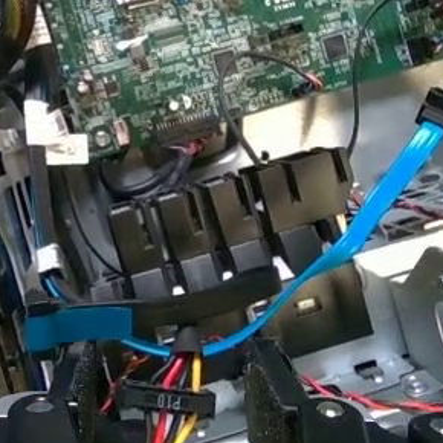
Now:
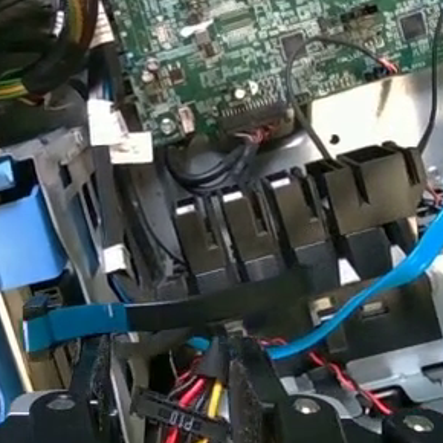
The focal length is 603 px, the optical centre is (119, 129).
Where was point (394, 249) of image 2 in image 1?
[325, 245]
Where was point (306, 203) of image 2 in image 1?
[240, 202]
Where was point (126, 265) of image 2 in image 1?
[60, 265]
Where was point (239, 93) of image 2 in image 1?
[173, 106]
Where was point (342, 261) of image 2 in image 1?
[277, 260]
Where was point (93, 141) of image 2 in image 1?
[29, 141]
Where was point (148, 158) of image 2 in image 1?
[84, 160]
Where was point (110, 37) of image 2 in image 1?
[48, 40]
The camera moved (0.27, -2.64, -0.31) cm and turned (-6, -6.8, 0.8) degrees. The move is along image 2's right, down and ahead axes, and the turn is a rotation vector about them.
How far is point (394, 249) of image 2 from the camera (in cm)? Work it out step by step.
Same point in image 1: (325, 245)
Lens distortion: small
Without the rotation = (325, 245) rotated by (6, 6.8, -0.8) degrees = (406, 181)
Disparity in y = 181 − 249 = -68 px
Pixels from centre = 181 − 129 = 52 px
Depth = (focal length × move down − pixels from centre × move ahead) ÷ disparity = (603 × (-2.64) − 52 × (-0.31)) ÷ (-68) = (-1591.92 − (-16.12)) ÷ (-68) = -1575.8 ÷ (-68) = 23.2 cm
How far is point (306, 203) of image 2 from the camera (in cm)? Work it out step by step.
Same point in image 1: (240, 202)
Lens distortion: small
Without the rotation = (240, 202) rotated by (6, 6.8, -0.8) degrees = (316, 137)
Disparity in y = 137 − 203 = -66 px
Pixels from centre = 137 − 129 = 8 px
Depth = (focal length × move down − pixels from centre × move ahead) ÷ disparity = (603 × (-2.64) − 8 × (-0.31)) ÷ (-66) = (-1591.92 − (-2.48)) ÷ (-66) = -1589.44 ÷ (-66) = 24.1 cm
